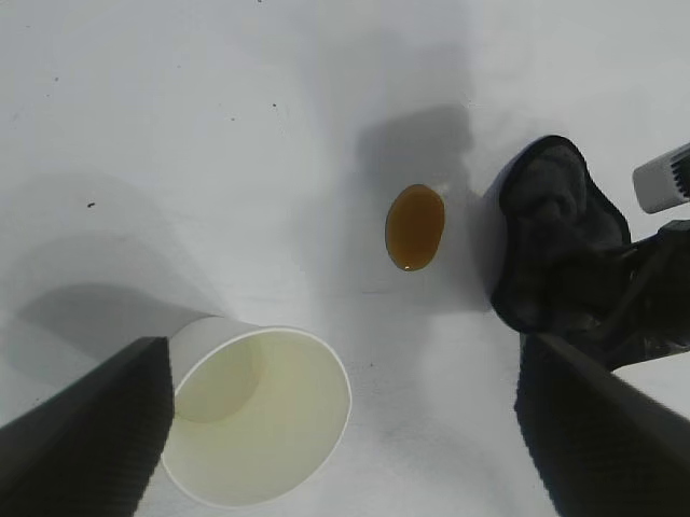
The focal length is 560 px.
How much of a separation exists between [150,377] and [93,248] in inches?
6.14

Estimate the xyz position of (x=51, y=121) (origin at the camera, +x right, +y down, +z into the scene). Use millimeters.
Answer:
(-126, -52, 236)

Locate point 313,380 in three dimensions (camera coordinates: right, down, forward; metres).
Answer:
(-0.017, 0.060, 0.246)

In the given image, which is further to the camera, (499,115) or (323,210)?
(499,115)

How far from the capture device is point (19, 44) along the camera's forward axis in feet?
0.752

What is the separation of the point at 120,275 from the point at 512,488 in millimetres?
284

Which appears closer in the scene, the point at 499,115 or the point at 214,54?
the point at 214,54

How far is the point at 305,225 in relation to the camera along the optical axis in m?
0.294

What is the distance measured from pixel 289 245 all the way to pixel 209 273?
0.143ft

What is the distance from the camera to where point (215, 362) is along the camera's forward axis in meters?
0.273

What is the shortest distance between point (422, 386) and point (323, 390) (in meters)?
0.114

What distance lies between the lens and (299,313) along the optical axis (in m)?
0.294

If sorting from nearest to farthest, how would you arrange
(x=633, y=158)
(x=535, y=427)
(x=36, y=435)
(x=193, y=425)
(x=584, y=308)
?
1. (x=36, y=435)
2. (x=535, y=427)
3. (x=193, y=425)
4. (x=584, y=308)
5. (x=633, y=158)

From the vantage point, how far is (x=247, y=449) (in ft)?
0.779

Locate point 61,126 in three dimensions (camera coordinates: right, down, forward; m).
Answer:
(-0.123, -0.050, 0.237)

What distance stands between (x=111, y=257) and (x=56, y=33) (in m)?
0.097

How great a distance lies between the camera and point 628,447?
8.2 cm

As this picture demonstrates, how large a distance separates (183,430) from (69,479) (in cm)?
17.8

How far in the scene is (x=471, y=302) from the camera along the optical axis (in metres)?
0.350

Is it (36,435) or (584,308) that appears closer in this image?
(36,435)

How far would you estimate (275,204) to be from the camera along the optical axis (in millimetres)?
285

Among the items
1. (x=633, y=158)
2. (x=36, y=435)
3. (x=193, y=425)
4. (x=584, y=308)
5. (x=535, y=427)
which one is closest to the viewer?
(x=36, y=435)

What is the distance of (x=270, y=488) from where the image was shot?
0.209 m
